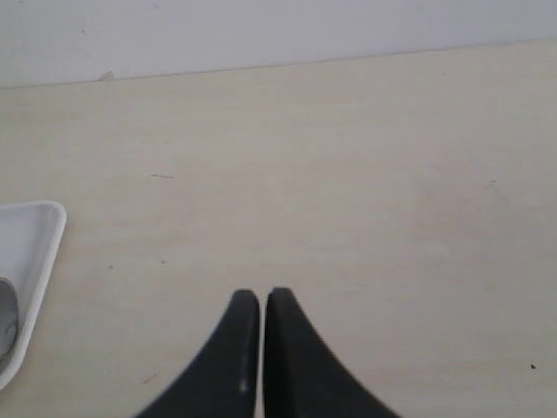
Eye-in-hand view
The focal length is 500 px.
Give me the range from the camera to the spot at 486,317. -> 0.324 metres
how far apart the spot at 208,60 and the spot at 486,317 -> 0.473 metres
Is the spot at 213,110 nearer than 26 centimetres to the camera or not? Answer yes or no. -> no
